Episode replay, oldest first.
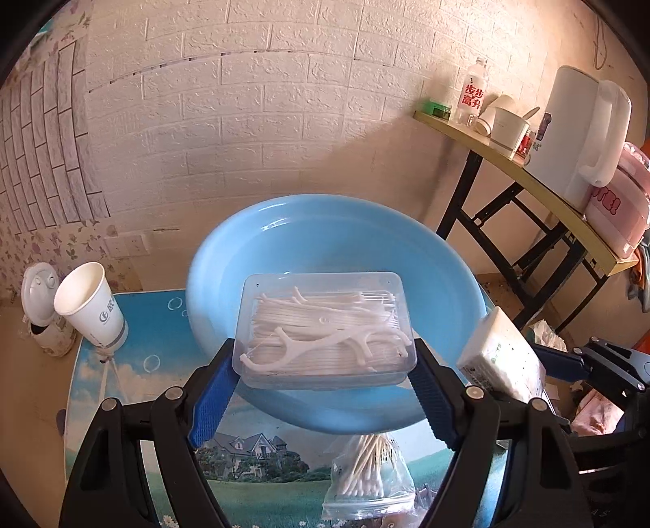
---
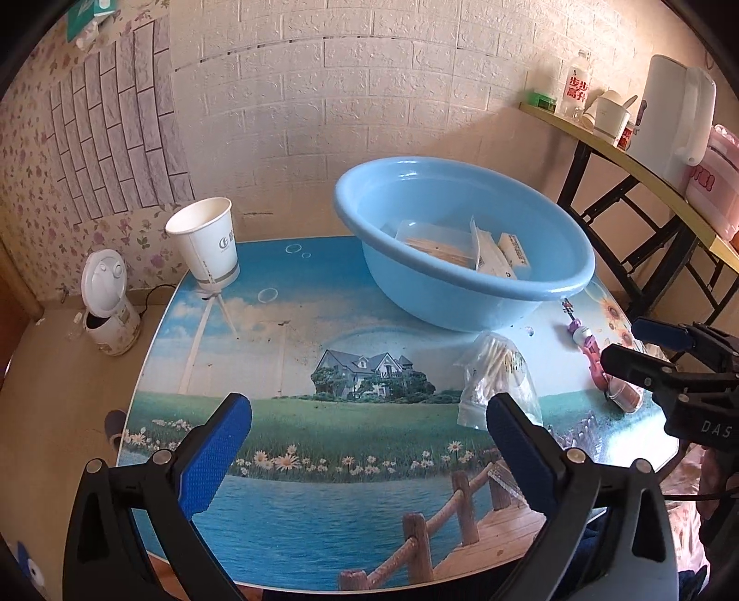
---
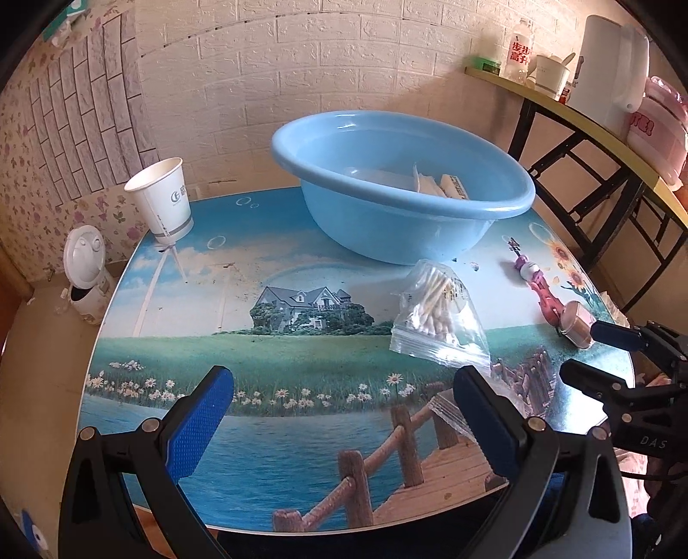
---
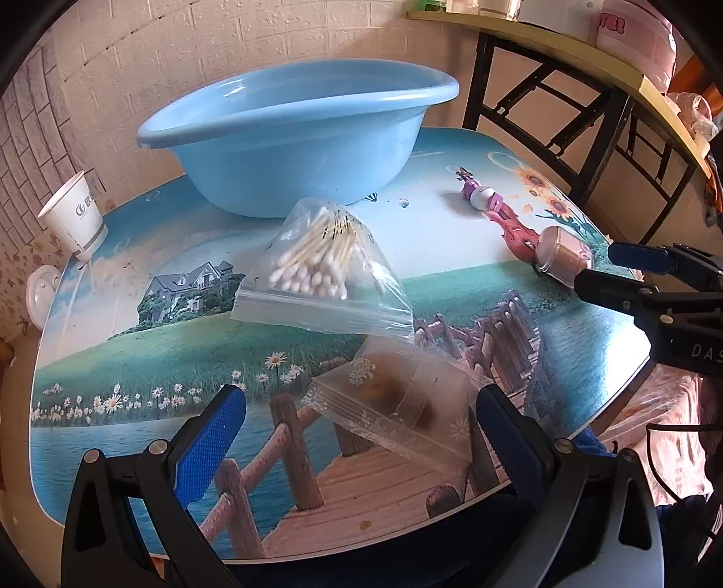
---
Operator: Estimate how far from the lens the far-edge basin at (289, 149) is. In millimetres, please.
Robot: 124
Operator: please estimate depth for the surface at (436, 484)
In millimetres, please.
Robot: 100
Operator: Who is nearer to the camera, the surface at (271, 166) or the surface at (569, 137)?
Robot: surface at (271, 166)
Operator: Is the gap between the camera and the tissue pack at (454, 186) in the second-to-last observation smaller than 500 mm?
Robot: yes
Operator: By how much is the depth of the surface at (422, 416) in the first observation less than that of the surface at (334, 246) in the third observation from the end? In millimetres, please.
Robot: 217
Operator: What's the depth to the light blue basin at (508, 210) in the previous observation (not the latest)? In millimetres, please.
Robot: 144
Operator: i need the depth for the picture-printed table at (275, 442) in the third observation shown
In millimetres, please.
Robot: 141
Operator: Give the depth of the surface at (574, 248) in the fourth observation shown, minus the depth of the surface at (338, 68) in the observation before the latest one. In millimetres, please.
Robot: -336
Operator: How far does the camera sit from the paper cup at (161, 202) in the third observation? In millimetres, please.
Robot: 216
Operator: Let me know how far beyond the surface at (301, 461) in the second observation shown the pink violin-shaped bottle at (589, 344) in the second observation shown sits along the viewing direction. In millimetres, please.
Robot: 62
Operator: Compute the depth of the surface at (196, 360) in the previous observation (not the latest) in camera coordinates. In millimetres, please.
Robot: 172
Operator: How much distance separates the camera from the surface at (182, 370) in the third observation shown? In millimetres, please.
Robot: 166
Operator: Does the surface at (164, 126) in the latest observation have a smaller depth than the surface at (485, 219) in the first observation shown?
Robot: yes
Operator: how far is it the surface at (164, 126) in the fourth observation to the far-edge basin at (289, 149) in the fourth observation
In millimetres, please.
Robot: 141
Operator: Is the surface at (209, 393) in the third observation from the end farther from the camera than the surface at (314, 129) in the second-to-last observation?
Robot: no
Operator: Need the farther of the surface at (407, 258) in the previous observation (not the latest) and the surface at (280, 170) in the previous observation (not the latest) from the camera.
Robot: surface at (280, 170) in the previous observation (not the latest)
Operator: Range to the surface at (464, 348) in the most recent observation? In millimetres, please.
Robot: 137
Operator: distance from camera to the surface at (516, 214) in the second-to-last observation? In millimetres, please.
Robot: 149
